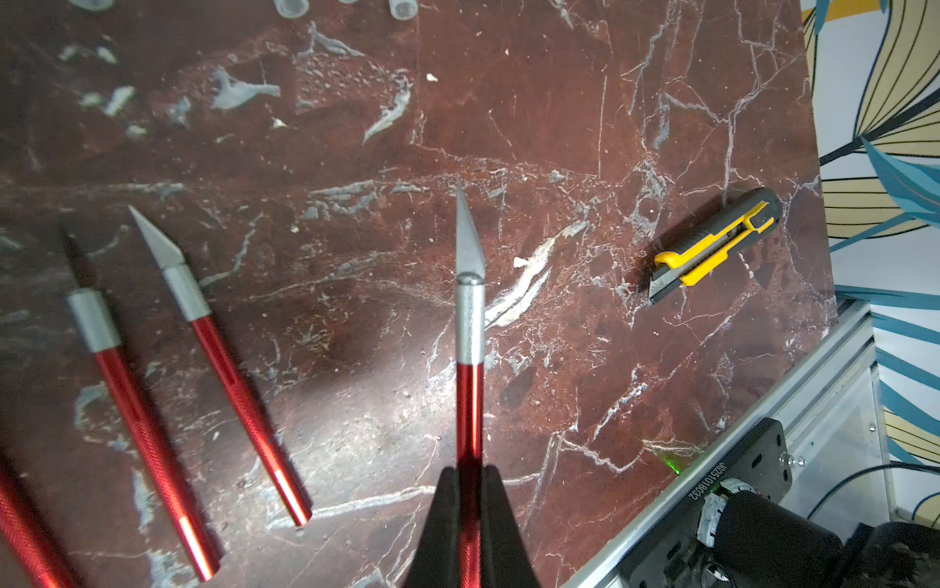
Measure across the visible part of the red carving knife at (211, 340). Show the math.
Physical size: about 13.2 cm
Edge pixels: (151, 223), (305, 523)
Apparent size = sqrt((305 - 151)^2 + (523 - 223)^2) = 337 px
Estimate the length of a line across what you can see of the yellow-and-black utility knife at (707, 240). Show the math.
Physical size: about 3.2 cm
Edge pixels: (699, 227), (723, 262)
Apparent size = sqrt((723 - 699)^2 + (262 - 227)^2) = 42 px
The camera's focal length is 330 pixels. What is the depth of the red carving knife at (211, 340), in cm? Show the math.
Distance = focal length * physical size / apparent size = 330 * 13.2 / 337 = 12.9 cm
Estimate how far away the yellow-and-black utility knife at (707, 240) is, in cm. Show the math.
Distance = focal length * physical size / apparent size = 330 * 3.2 / 42 = 25.1 cm
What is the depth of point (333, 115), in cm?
14.9
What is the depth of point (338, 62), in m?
0.15
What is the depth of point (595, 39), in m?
0.21
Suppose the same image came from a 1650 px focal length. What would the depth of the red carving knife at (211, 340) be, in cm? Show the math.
Distance = focal length * physical size / apparent size = 1650 * 13.2 / 337 = 64.6 cm
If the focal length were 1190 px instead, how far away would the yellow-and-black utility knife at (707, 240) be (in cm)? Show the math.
Distance = focal length * physical size / apparent size = 1190 * 3.2 / 42 = 90.7 cm
